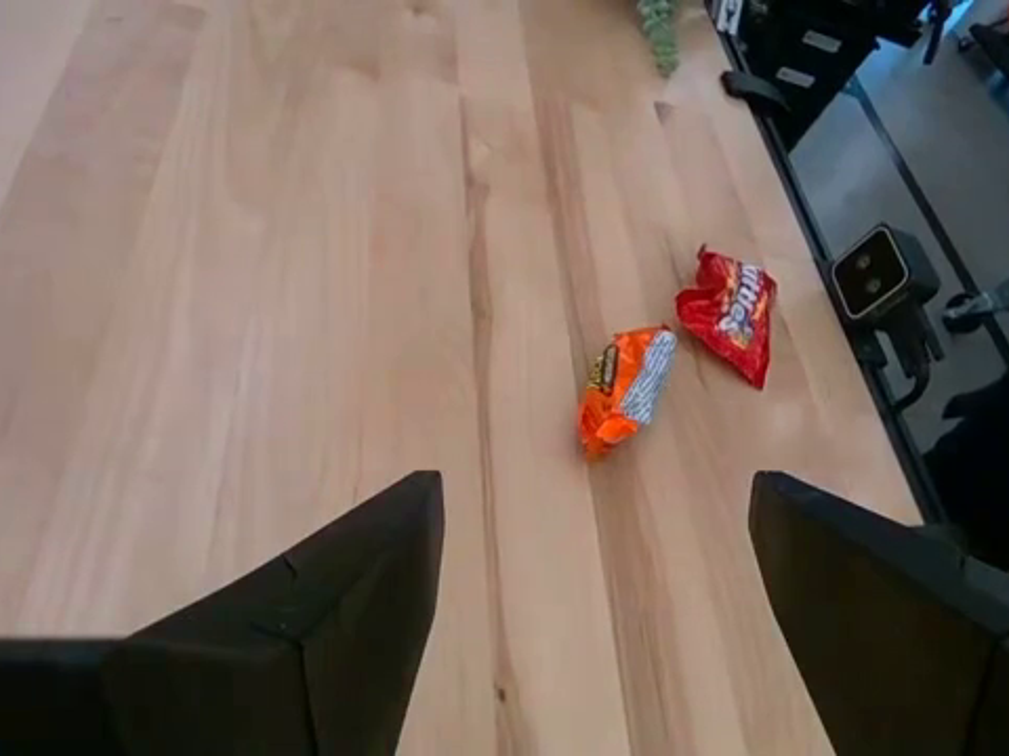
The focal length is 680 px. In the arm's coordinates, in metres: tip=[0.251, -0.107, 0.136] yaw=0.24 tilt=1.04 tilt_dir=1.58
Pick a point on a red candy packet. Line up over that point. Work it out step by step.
Red candy packet: at (726, 305)
Going straight down, the gripper lands at: (414, 699)
Gap right in the picture ≈ 0.138 m
Gap up in the picture ≈ 0.200 m
Picture right, in the arm's axes = (cos(yaw), sin(yaw)) = (cos(0.24), sin(0.24)) = (0.971, 0.238)
Picture up, in the arm's axes = (-sin(yaw), cos(yaw)) = (-0.238, 0.971)
Move = gap right × picture right + gap up × picture up = 0.138 × (0.971, 0.238) + 0.200 × (-0.238, 0.971) = (0.086, 0.227) m
Target = tip + move = (0.251, -0.107) + (0.086, 0.227) = (0.337, 0.120) m
Length of the move = √(0.086² + 0.227²) = 0.243 m
Lined up already (within 0.02 m)? 0.243 ≥ 0.02, so no
